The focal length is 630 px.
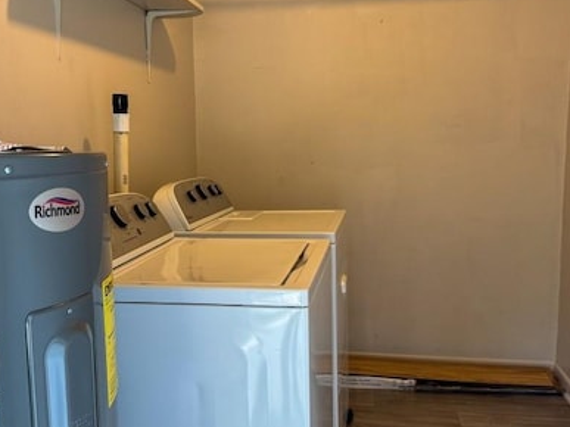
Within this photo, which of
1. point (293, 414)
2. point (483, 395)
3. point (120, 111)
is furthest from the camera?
point (483, 395)

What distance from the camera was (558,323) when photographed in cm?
317

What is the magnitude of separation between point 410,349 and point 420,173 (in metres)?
0.93

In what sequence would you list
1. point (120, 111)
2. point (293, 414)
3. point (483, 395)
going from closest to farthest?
point (293, 414) → point (120, 111) → point (483, 395)

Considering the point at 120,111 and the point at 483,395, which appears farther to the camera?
the point at 483,395

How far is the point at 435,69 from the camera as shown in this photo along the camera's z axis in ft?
10.3

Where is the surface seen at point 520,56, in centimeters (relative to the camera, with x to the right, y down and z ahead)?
(112, -75, 308)

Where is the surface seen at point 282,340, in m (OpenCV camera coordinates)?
(-0.01, 0.26, 1.30)

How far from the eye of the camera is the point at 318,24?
319 centimetres

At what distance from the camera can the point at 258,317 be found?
1.30 m

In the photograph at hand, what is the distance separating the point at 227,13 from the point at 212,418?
2.42 m

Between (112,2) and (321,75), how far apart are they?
50.9 inches

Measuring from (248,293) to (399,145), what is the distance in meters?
2.09

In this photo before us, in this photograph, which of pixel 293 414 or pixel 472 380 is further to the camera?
pixel 472 380

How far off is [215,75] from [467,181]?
140cm

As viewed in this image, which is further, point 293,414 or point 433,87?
point 433,87

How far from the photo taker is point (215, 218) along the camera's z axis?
95.7 inches

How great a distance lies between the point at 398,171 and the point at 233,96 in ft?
3.08

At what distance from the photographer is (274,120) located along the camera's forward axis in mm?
3279

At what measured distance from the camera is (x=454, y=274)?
3.26 meters

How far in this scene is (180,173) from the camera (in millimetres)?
3011

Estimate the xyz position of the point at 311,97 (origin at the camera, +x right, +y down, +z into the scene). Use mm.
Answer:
(133, -592, 3242)

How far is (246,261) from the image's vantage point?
1.60 meters
